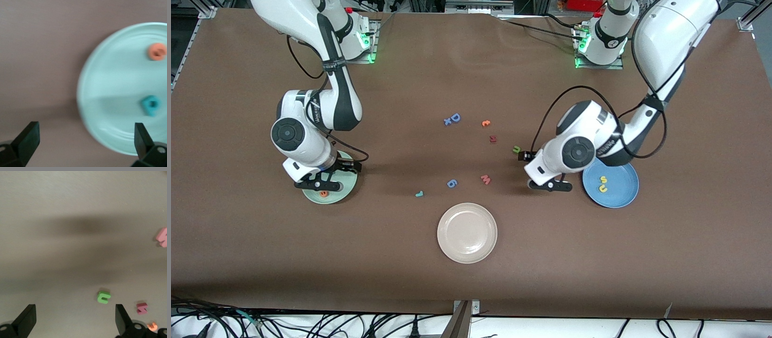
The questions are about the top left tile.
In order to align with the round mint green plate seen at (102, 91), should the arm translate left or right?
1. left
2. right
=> 2. right
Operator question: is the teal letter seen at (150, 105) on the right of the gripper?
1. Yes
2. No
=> 1. Yes
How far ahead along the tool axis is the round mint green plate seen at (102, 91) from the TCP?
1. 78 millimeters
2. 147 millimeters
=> 1. 78 millimeters
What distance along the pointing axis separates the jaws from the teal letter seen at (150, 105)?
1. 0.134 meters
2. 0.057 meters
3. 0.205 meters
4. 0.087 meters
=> 4. 0.087 meters
